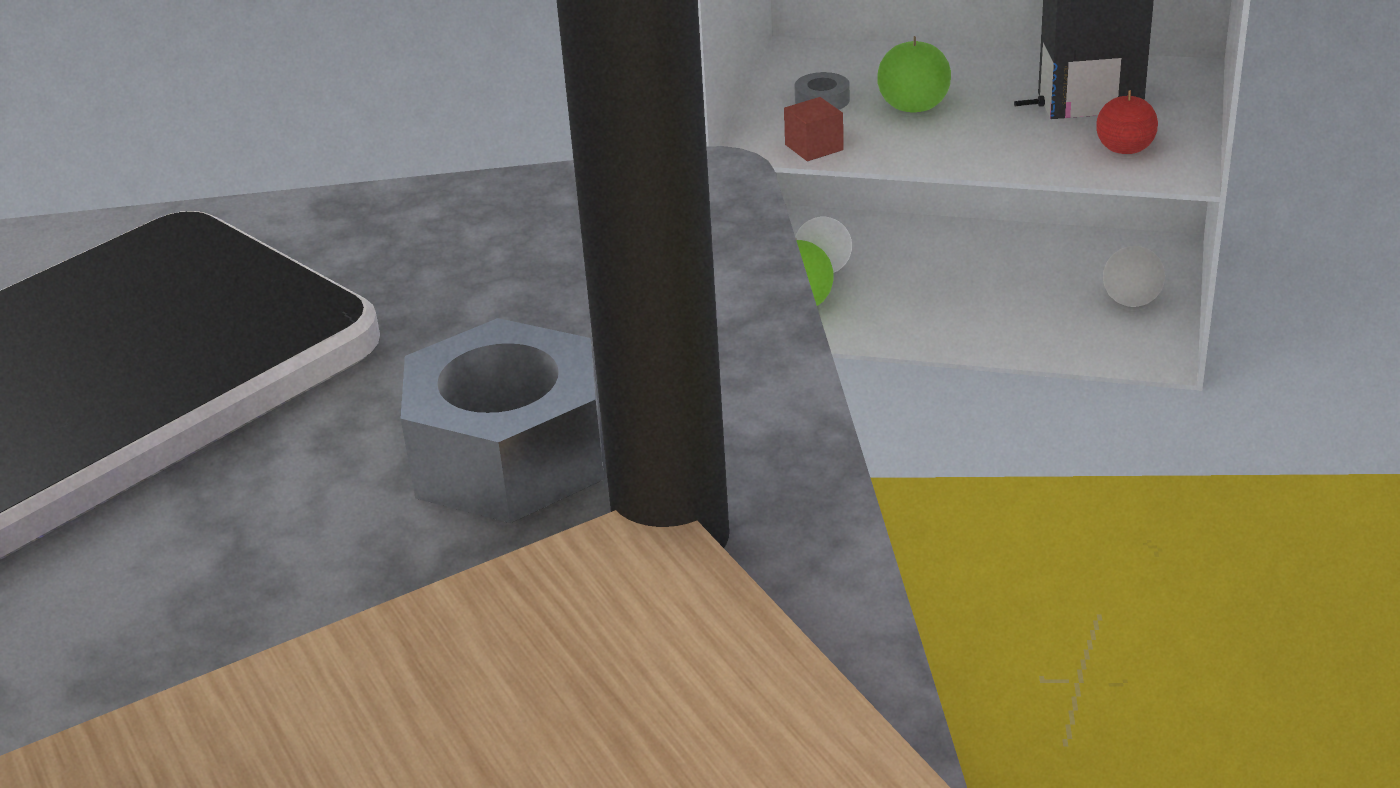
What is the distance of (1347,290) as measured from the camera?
206.4 centimetres

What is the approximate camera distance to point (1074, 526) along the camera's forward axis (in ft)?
0.981

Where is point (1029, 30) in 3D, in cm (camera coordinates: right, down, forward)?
(36.8, -40.6, 207.3)

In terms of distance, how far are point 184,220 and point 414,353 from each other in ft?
0.289

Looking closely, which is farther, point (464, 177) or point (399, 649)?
point (464, 177)

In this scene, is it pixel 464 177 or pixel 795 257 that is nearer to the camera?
pixel 795 257

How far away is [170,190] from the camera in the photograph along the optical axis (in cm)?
240.9

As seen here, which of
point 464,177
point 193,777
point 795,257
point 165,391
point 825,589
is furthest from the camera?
point 464,177

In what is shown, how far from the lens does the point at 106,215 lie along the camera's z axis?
0.402 metres

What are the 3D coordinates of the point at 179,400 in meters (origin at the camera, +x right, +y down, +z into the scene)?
(-0.092, 0.001, 0.327)

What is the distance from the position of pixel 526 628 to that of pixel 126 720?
0.057m

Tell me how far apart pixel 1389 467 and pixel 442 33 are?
5.090 ft

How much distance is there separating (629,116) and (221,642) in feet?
0.350

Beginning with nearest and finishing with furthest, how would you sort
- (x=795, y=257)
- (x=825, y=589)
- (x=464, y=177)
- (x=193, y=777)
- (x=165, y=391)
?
1. (x=193, y=777)
2. (x=825, y=589)
3. (x=165, y=391)
4. (x=795, y=257)
5. (x=464, y=177)

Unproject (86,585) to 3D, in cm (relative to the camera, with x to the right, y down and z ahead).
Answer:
(-9.9, 3.1, 30.0)

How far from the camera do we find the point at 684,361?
0.273 m

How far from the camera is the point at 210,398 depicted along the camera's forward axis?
32.7cm

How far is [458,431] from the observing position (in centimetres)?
30.0

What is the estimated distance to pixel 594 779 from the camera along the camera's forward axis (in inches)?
9.73

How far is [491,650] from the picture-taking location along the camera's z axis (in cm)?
26.9

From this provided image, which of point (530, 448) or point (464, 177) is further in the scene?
point (464, 177)

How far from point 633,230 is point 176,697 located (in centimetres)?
9.3

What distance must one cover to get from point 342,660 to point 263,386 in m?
0.080
